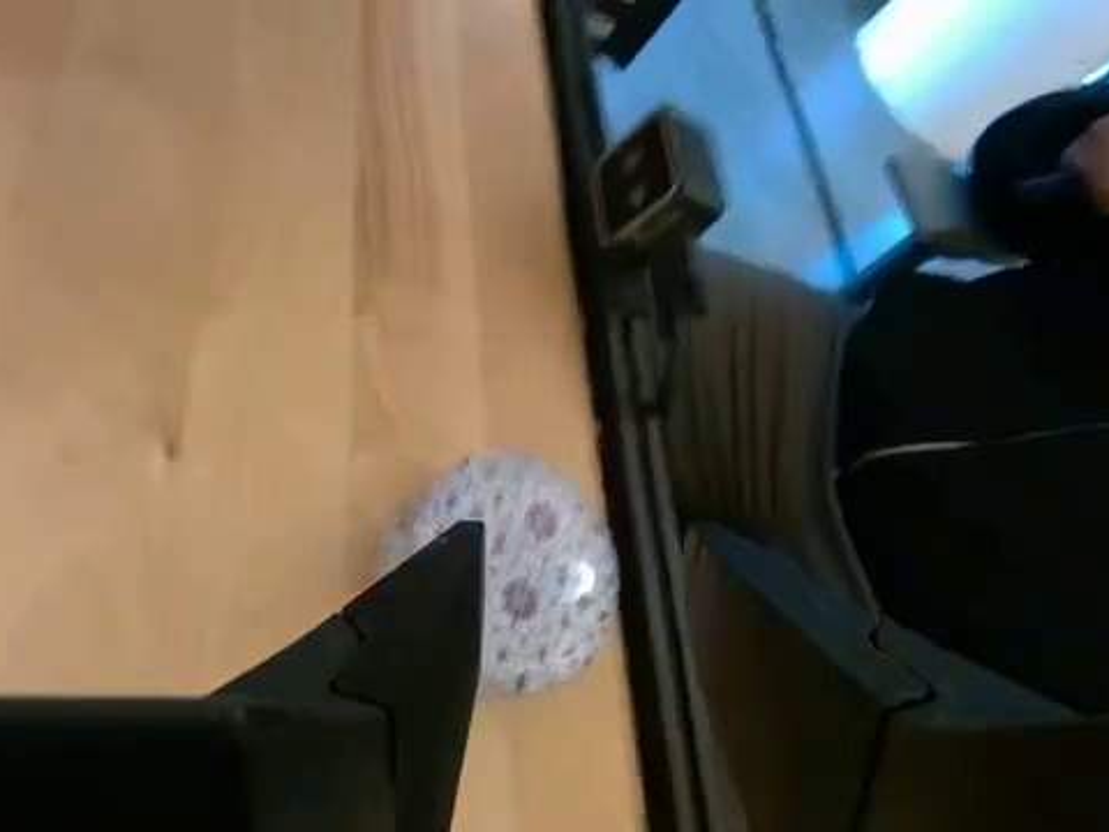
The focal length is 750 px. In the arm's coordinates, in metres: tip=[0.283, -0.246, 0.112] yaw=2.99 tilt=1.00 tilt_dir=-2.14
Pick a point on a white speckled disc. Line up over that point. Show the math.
White speckled disc: at (518, 574)
Spot straight below the gripper: (314, 689)
Gap right in the picture ≈ 0.036 m
Gap up in the picture ≈ 0.025 m
Picture right, in the arm's axes = (cos(yaw), sin(yaw)) = (cos(2.99), sin(2.99)) = (-0.989, 0.151)
Picture up, in the arm's axes = (-sin(yaw), cos(yaw)) = (-0.151, -0.989)
Move = gap right * picture right + gap up * picture up = 0.036 * (-0.989, 0.151) + 0.025 * (-0.151, -0.989) = (-0.039, -0.019) m
New position = tip + move = (0.283, -0.246) + (-0.039, -0.019) = (0.244, -0.265) m
Distance to move = sqrt((-0.039)^2 + (-0.019)^2) = 0.043 m
Lined up before the move (within 0.02 m)? 0.043 >= 0.02, so no
